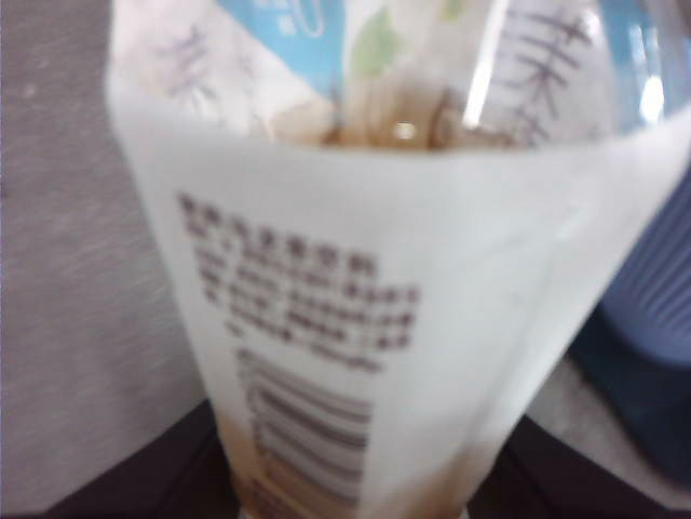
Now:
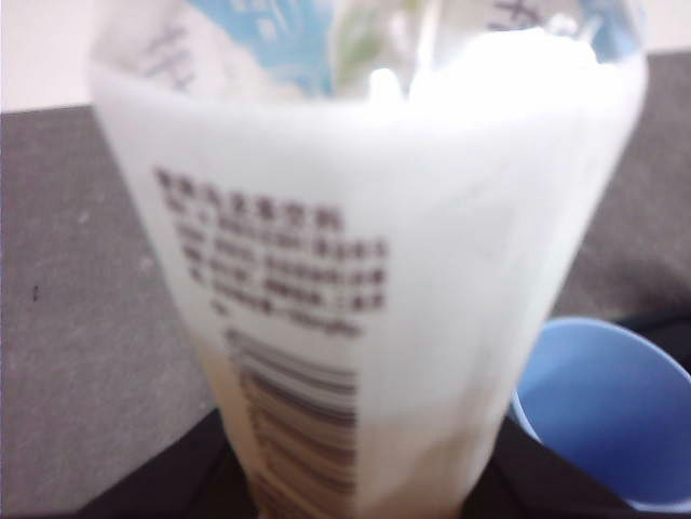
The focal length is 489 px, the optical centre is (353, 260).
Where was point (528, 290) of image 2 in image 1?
moved
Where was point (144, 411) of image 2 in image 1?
[155, 305]
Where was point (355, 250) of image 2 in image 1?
moved
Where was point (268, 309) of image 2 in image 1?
moved
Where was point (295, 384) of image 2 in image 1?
moved
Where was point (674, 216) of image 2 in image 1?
out of view
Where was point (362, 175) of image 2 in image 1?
moved
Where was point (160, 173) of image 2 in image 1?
moved
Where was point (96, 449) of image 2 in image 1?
[110, 358]
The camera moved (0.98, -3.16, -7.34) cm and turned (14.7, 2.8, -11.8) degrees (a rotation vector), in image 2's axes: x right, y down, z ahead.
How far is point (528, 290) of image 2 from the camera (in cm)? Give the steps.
Same point in image 1: it moved, so can't triangulate
Depth: about 5.7 cm
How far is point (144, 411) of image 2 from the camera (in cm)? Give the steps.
Same point in image 1: (155, 305)
Lens distortion: small
Corrected for the turn = (155, 305) rotated by (-14.7, -2.8, 11.8) degrees = (97, 391)
Disparity in x = 97 - 144 = -47 px
Pixels from centre = 97 - 353 = -256 px
Depth = (focal length * move right - pixels from centre * move ahead) / disparity = (489 * 0.98 - (-256) * (-7.34)) / (-47) = (479.22 - 1879.04) / (-47) = -1399.82 / (-47) = 29.8 cm
